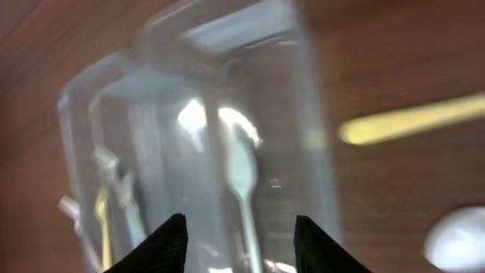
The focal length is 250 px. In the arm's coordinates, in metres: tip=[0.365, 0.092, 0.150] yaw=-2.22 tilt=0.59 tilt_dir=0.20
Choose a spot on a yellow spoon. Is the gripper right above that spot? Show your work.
Yellow spoon: at (373, 129)
Going straight down, the gripper lands at: (316, 163)
Gap right in the picture ≈ 0.048 m
Gap up in the picture ≈ 0.034 m
Picture right, in the arm's axes = (cos(yaw), sin(yaw)) = (cos(-2.22), sin(-2.22)) = (-0.605, -0.797)
Picture up, in the arm's axes = (-sin(yaw), cos(yaw)) = (0.797, -0.605)
Move = gap right · picture right + gap up · picture up = 0.048 · (-0.605, -0.797) + 0.034 · (0.797, -0.605) = (-0.002, -0.059) m
Goal = tip + move = (0.365, 0.092) + (-0.002, -0.059) = (0.363, 0.033) m
Distance to move = √((-0.002)² + (-0.059)²) = 0.059 m
Lined up (within 0.02 m)? 0.059 ≥ 0.02, so no
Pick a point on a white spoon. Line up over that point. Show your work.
White spoon: at (241, 164)
Going straight down, the gripper lands at: (316, 163)
Gap right in the picture ≈ -0.082 m
Gap up in the picture ≈ -0.007 m
Picture right, in the arm's axes = (cos(yaw), sin(yaw)) = (cos(-2.22), sin(-2.22)) = (-0.605, -0.797)
Picture up, in the arm's axes = (-sin(yaw), cos(yaw)) = (0.797, -0.605)
Move = gap right · picture right + gap up · picture up = -0.082 · (-0.605, -0.797) + (-0.007) · (0.797, -0.605) = (0.044, 0.070) m
Goal = tip + move = (0.365, 0.092) + (0.044, 0.070) = (0.409, 0.162) m
Distance to move = √(0.044² + 0.070²) = 0.083 m
Lined up before moving (within 0.02 m)? 0.083 ≥ 0.02, so no
